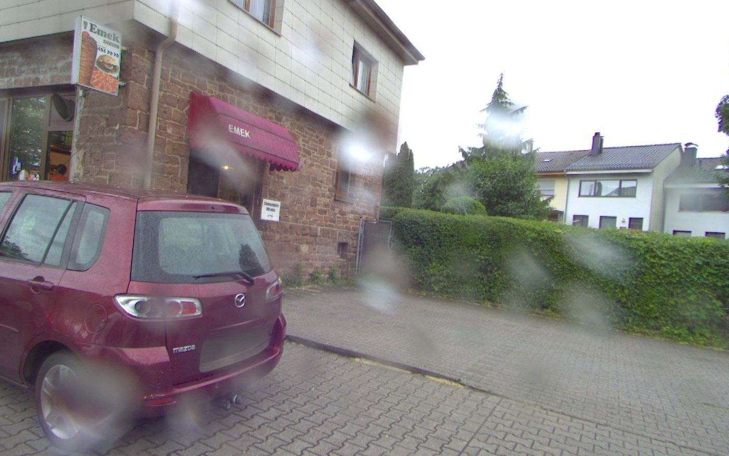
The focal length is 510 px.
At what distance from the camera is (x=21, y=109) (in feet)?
30.7

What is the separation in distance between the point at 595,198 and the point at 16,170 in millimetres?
39559

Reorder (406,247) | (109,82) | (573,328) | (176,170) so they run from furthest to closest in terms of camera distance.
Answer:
(406,247) > (573,328) > (176,170) > (109,82)

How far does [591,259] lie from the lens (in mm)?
11585

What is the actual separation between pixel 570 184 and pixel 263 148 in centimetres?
3743

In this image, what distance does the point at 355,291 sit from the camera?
11.9 m

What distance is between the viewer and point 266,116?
33.7 ft

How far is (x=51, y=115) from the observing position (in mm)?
8436

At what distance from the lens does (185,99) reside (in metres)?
8.26

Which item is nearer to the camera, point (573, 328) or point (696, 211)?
point (573, 328)

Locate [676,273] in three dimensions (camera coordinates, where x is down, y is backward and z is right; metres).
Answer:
(0.91, -10.94, 6.42)

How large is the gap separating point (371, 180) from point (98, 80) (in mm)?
8955

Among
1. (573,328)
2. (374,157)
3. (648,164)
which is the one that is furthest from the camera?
(648,164)

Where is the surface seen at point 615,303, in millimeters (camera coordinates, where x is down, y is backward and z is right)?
(1578, -11363, 5404)

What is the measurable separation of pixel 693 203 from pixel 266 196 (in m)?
38.9

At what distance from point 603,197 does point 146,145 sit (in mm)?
38821

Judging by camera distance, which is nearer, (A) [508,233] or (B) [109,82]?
(B) [109,82]

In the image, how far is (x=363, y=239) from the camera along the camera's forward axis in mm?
14177

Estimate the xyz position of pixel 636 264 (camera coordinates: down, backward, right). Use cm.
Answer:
(76, -1129, 580)

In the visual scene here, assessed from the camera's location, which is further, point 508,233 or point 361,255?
point 361,255

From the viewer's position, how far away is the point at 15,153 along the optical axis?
908cm

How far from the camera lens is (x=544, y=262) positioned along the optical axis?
12.0m

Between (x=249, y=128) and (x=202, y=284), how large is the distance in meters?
6.04
